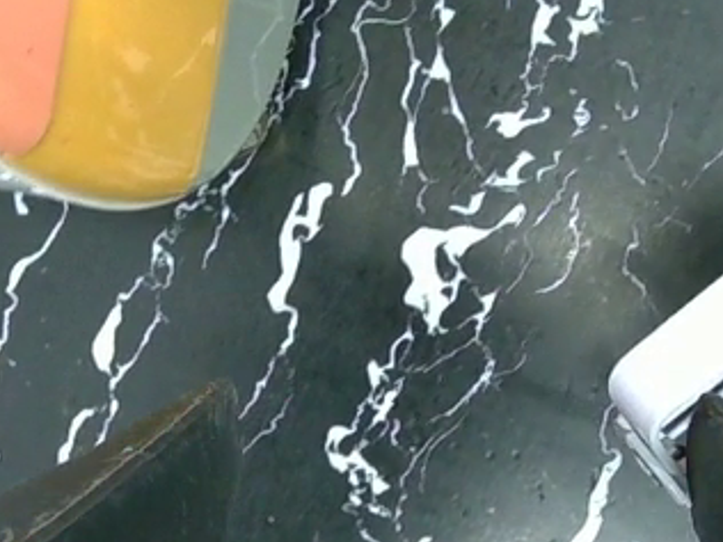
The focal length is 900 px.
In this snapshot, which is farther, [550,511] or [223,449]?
[550,511]

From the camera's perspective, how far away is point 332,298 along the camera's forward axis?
34.7 centimetres

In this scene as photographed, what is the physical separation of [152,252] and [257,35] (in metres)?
0.113

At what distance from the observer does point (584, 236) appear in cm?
33.0

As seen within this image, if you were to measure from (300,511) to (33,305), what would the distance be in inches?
5.22

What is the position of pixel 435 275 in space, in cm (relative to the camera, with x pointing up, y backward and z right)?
(-0.2, -34.0, 2.9)

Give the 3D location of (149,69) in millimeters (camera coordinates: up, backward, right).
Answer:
(46, -213, -47)

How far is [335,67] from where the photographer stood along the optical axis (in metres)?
0.348

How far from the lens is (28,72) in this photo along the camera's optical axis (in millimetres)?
170

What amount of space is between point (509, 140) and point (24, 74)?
20.3 cm

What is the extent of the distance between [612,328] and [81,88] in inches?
8.40

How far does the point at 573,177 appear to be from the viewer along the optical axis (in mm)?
331

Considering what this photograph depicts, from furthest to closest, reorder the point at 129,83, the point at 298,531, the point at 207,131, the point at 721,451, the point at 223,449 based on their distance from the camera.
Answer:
the point at 298,531, the point at 207,131, the point at 129,83, the point at 223,449, the point at 721,451

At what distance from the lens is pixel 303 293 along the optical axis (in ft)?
1.144

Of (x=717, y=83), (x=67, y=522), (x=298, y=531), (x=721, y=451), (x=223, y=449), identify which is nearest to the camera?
(x=67, y=522)

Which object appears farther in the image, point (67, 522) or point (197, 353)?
point (197, 353)

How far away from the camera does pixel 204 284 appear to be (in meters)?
0.356

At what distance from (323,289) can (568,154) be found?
0.347 ft

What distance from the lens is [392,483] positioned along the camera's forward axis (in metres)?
0.342

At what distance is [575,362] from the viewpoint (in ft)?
1.083

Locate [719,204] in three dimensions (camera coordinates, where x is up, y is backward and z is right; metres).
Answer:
(0.025, -0.322, 0.133)

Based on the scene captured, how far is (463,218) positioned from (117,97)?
0.166 m
